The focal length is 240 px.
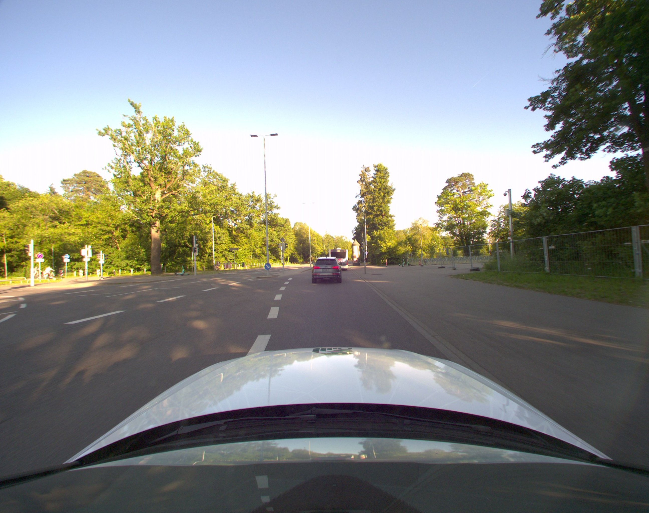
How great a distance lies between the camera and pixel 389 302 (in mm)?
7825

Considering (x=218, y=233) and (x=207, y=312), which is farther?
(x=218, y=233)

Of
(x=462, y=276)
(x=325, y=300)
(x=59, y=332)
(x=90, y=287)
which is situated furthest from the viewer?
(x=90, y=287)

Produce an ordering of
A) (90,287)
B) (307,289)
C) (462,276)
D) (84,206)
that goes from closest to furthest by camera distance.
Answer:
(307,289)
(462,276)
(90,287)
(84,206)

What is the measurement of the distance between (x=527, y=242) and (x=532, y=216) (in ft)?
6.56

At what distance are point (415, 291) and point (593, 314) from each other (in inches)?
197

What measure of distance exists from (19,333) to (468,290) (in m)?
12.3

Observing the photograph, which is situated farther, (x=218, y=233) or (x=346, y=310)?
(x=218, y=233)

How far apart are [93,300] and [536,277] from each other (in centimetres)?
1789

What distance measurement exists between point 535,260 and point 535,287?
18.2ft

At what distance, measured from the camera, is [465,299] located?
24.6ft

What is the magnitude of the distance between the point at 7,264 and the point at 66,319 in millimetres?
57796

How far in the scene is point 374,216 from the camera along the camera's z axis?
59.6 meters

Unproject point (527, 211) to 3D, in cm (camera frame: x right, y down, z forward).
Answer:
(1104, -239, 1349)

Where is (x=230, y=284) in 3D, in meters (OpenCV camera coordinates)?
(-5.94, 1.73, 14.69)

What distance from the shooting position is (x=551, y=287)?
8.54 meters

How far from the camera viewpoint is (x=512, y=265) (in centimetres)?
1444

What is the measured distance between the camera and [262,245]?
6694cm

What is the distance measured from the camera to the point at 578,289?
7627mm

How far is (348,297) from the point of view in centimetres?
901

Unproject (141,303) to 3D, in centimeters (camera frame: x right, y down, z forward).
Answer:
(-646, 166, 837)

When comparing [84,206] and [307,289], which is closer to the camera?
[307,289]

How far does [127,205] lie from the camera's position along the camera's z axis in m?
25.1
